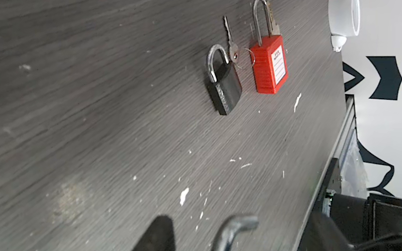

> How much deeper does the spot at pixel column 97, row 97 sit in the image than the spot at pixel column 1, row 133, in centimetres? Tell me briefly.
3.2cm.
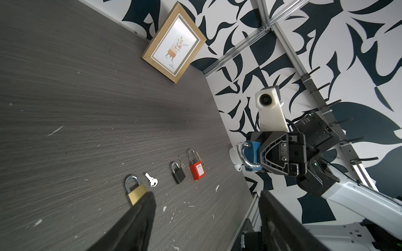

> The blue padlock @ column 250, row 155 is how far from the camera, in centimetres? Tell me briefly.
Approximately 18.6cm.
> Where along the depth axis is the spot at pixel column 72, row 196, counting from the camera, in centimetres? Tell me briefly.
20.8cm.
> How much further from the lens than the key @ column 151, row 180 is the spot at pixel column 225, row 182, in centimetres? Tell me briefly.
Close to 25.2cm.
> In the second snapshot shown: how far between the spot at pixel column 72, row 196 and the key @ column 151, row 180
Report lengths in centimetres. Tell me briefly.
~13.1cm
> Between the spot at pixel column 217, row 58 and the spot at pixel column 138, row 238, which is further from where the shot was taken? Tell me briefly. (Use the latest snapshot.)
The spot at pixel column 217, row 58 sits farther back.
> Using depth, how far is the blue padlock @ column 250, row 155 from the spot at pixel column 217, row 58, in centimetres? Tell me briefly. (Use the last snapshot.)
78.6cm
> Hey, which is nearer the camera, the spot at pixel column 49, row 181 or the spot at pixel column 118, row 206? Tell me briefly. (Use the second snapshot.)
The spot at pixel column 49, row 181 is closer.
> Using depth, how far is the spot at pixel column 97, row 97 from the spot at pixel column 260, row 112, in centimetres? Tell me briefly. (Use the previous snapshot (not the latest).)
Roughly 19.2cm.
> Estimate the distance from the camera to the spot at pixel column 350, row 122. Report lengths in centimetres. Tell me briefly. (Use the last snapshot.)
58.2cm, roughly.
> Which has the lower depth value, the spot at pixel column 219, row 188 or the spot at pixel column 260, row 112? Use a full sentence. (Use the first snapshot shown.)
The closer one is the spot at pixel column 219, row 188.
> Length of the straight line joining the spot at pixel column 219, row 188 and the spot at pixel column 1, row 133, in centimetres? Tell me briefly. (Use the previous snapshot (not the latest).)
approx 17.1cm
